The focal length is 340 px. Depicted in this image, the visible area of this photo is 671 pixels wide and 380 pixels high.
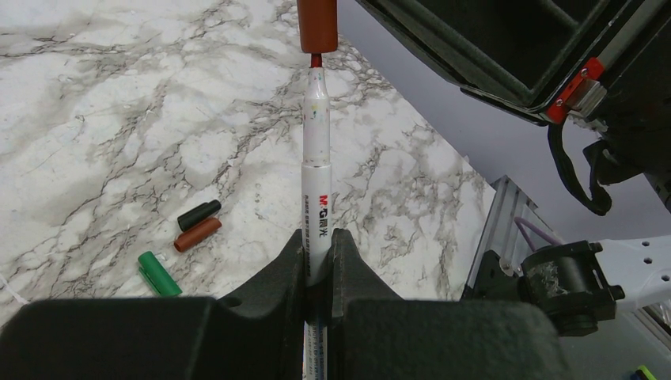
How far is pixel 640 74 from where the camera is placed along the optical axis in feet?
0.33

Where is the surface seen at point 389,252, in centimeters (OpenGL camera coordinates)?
(6.1, -7.0, -41.3)

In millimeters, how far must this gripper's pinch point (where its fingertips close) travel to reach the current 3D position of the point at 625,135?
145

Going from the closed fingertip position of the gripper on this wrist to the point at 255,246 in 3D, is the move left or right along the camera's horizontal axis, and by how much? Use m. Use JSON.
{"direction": "left", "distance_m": 0.072}

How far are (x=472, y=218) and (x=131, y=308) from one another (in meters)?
0.56

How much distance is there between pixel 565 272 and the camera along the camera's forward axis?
34.8cm

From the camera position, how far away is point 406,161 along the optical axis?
20.80 inches

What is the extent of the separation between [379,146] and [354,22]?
10.88 inches

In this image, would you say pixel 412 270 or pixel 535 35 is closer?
pixel 535 35

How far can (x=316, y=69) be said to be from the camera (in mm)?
102

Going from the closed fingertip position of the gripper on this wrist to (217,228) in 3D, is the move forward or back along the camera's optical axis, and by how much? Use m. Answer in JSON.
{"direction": "forward", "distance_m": 0.157}

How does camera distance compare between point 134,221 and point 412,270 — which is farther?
point 412,270

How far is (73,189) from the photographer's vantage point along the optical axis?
0.876 ft

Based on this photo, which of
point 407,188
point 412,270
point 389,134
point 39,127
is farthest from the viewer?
point 389,134

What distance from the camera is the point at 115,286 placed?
0.25 metres

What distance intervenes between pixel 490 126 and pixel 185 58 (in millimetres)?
509

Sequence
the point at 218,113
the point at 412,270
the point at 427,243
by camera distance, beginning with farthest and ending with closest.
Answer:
the point at 427,243 > the point at 412,270 > the point at 218,113

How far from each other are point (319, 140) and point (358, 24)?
604 millimetres

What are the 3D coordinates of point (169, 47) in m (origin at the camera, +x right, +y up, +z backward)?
(-0.195, 0.170, -0.392)

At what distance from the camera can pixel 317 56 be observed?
0.336 feet

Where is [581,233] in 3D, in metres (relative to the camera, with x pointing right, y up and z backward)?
(0.463, -0.076, -0.648)

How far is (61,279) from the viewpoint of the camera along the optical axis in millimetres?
236

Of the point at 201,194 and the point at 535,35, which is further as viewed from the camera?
the point at 201,194

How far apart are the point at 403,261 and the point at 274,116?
238 millimetres

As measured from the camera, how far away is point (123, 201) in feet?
0.93

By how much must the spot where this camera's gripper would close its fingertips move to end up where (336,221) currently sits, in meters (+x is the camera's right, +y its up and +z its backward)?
(0.005, -0.012, -0.245)

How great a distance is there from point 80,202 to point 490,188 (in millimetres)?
600
